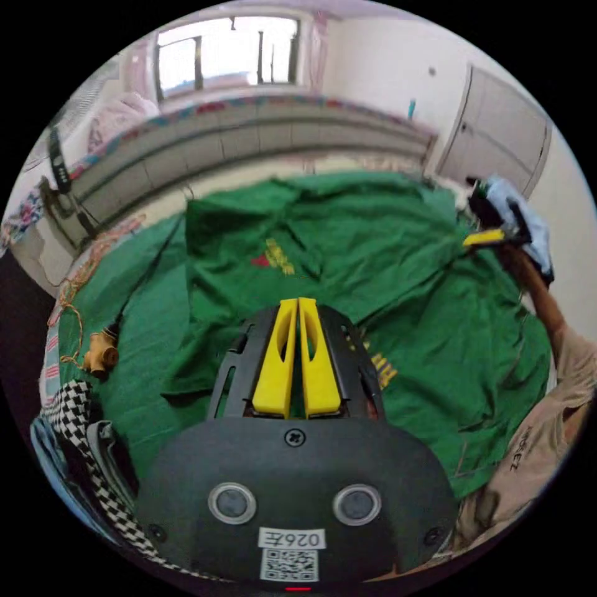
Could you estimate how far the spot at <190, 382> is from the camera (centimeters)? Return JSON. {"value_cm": 18.2}
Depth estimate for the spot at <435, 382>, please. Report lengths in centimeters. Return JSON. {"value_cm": 20.0}
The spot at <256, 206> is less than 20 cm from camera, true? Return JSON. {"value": false}
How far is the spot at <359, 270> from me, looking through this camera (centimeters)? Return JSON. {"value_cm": 29.6}
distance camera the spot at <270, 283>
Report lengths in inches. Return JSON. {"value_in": 10.6}
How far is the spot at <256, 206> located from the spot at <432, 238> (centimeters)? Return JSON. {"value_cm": 43.6}
